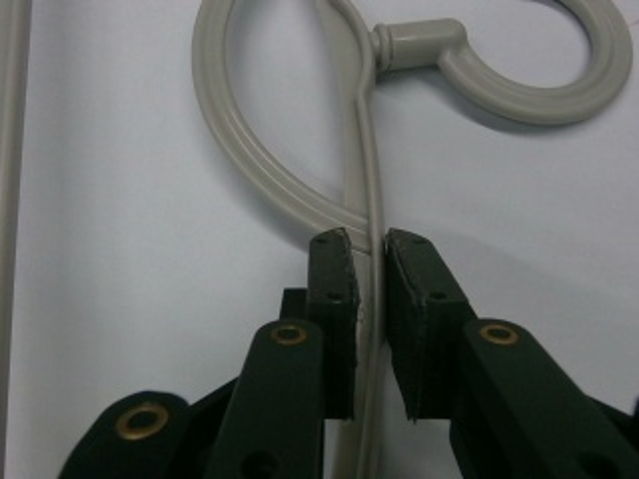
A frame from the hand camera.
**what is distance of the spot at (x=426, y=138) to the camera**
5.0 inches

**Range to the spot at (x=22, y=452)?**
4.1 inches

**What distance is the spot at (x=176, y=136) from the camera at?**
5.2 inches

**The spot at (x=102, y=258) nearer to the lens than the spot at (x=414, y=292)? Yes or no?**
No

**Could you estimate how far the spot at (x=156, y=302) is from the camera?**
4.5 inches

**Range to the spot at (x=552, y=184)?**
4.7 inches

